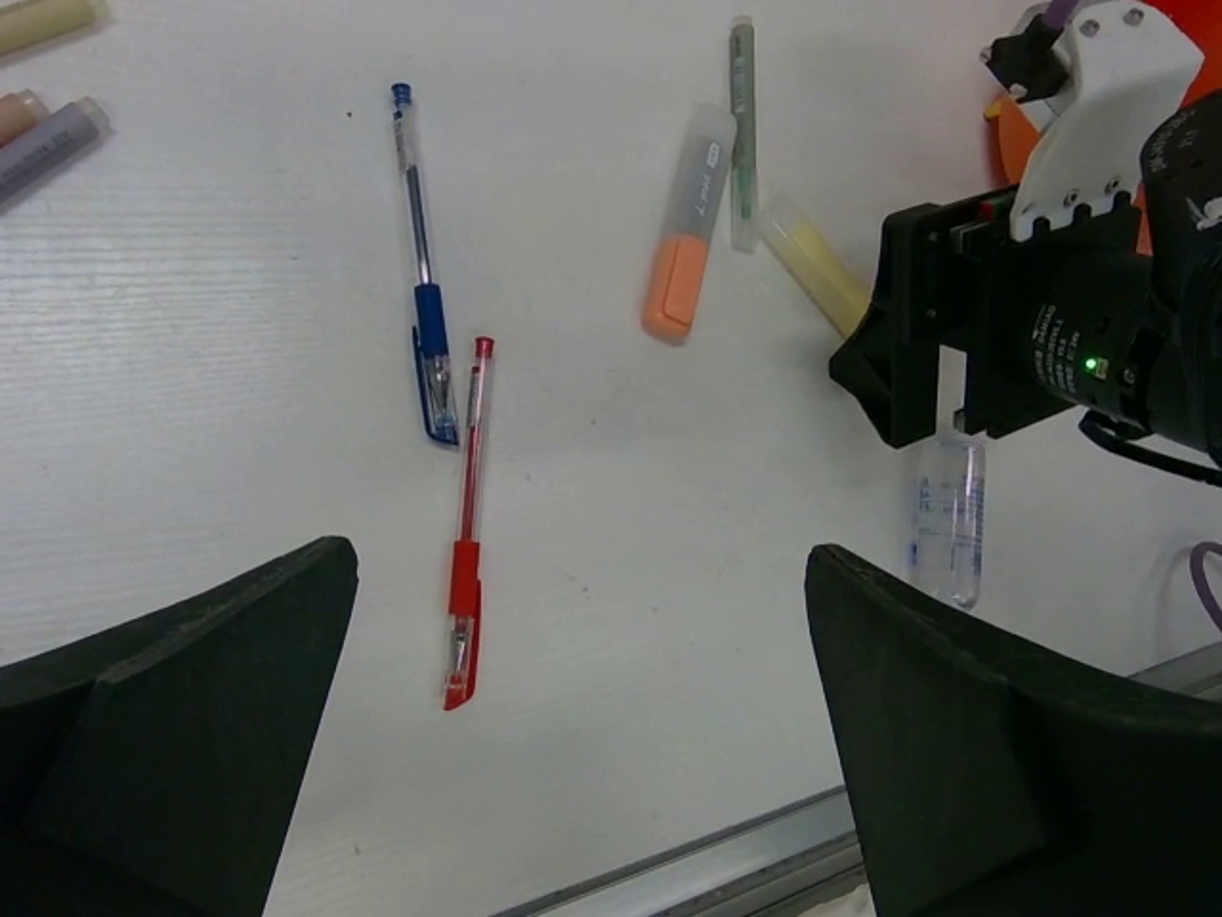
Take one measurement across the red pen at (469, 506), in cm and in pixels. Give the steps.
True span: about 14.9 cm
Endpoints: (460, 706), (478, 336)
Apparent span = sqrt((478 - 460)^2 + (706 - 336)^2) = 370 px
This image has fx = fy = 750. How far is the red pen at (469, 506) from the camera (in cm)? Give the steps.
Distance from the camera = focal length * true span / apparent span = 750 * 14.9 / 370 = 30.2 cm
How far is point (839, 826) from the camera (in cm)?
37.4
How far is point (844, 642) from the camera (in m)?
0.12
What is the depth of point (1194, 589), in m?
0.51
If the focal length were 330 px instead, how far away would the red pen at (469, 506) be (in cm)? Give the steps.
Distance from the camera = focal length * true span / apparent span = 330 * 14.9 / 370 = 13.3 cm
